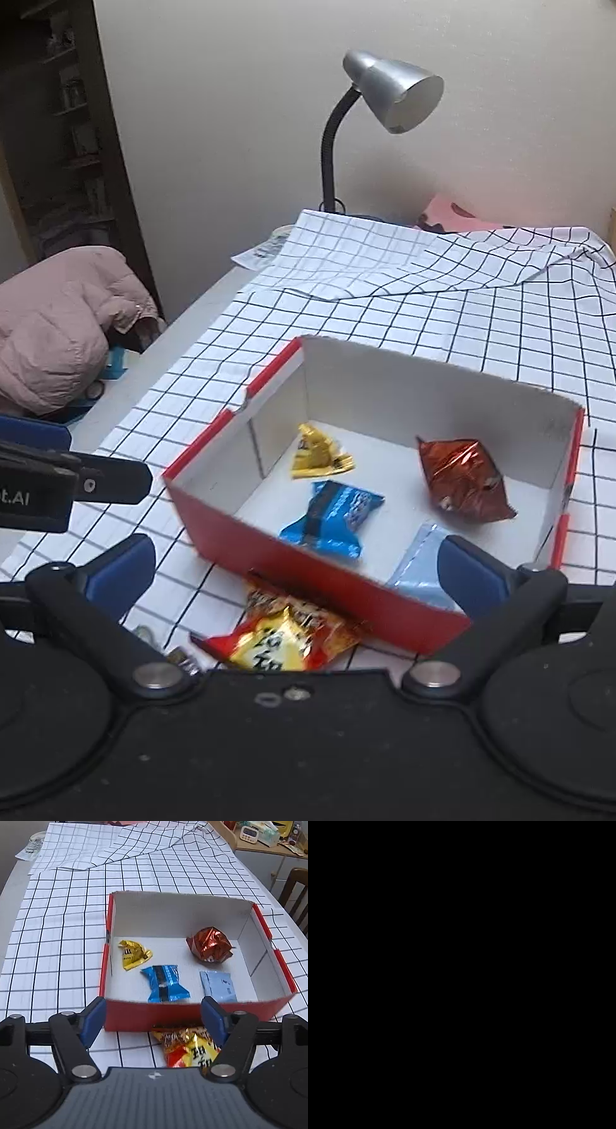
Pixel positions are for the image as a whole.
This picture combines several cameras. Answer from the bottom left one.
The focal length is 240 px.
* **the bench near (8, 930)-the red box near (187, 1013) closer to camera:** The red box.
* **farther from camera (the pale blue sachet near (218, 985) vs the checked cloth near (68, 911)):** The checked cloth.
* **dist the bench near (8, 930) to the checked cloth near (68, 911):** 6.0 in.
